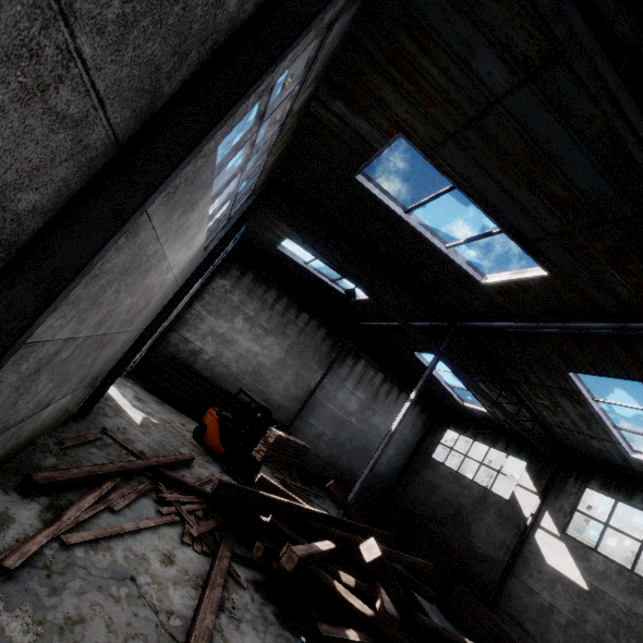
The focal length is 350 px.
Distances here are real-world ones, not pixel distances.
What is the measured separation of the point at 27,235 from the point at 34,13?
102 cm

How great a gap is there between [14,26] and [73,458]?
7.66 metres

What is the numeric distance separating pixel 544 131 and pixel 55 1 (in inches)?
224

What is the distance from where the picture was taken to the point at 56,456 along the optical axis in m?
6.37

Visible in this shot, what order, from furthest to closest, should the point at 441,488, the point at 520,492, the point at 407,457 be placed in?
1. the point at 407,457
2. the point at 441,488
3. the point at 520,492

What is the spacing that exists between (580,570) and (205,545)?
1313 cm

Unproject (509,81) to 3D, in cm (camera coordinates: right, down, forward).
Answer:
(243, -309, 450)

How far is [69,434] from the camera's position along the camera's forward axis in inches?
290

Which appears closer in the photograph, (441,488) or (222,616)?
(222,616)

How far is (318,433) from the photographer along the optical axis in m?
19.4

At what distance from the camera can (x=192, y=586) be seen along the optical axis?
214 inches

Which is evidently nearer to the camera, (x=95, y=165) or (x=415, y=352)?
(x=95, y=165)

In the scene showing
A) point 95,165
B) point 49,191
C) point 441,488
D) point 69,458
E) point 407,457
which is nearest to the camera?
point 49,191

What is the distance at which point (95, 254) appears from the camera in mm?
1811

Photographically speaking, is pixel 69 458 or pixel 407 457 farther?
pixel 407 457

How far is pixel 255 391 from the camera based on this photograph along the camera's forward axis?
1818 centimetres

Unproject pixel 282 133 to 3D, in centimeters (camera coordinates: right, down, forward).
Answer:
(-68, -333, 627)

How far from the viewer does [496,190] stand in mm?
6201

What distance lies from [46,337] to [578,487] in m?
17.5

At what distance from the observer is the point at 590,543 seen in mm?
46710

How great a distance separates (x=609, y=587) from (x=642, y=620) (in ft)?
3.34

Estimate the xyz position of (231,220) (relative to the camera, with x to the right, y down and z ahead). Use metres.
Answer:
(-2.26, -2.53, 8.90)

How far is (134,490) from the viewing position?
6.82 meters
